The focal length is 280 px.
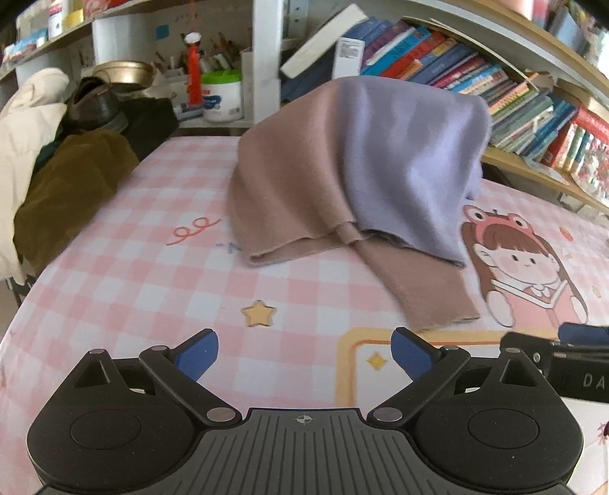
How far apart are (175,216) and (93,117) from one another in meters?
0.245

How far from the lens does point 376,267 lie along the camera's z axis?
25.4 cm

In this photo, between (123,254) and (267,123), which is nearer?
(123,254)

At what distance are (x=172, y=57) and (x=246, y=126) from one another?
0.298 meters

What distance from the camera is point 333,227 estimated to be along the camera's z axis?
0.858 ft

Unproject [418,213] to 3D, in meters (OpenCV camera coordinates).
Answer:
(0.111, -0.050, 0.263)

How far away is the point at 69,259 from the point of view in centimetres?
23.5

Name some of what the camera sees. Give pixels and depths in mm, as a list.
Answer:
- checked worktop (126, 289): 219 mm

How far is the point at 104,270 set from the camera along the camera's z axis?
9.09 inches

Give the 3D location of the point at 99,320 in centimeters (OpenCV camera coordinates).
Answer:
(-17.7, 4.9, 19.4)

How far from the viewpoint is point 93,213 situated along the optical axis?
279mm

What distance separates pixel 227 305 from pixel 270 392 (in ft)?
0.257

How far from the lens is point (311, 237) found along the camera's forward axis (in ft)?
0.867

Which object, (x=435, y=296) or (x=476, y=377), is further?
(x=435, y=296)

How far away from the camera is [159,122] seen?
0.420 metres

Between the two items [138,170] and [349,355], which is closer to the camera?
[349,355]

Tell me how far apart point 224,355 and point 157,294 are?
85 mm

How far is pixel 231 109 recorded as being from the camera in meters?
0.471
